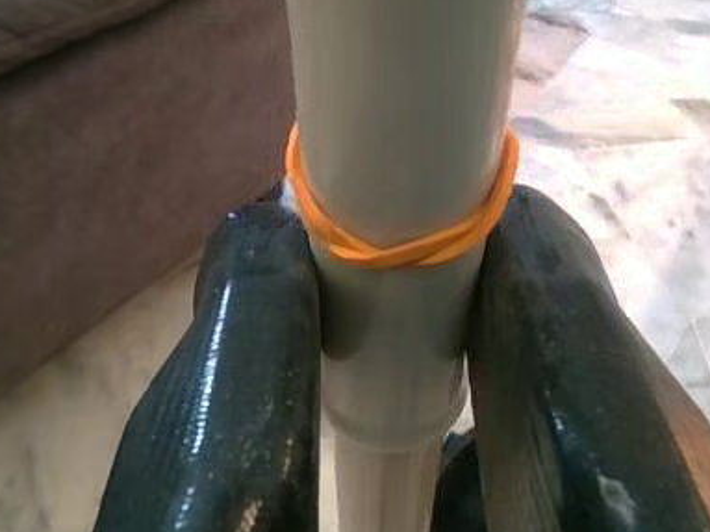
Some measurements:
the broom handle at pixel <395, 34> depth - 6.2 cm.
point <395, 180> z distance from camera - 6.9 cm.
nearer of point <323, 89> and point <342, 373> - Point <323, 89>.
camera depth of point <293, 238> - 8.3 cm.
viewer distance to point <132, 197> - 85.0 cm.
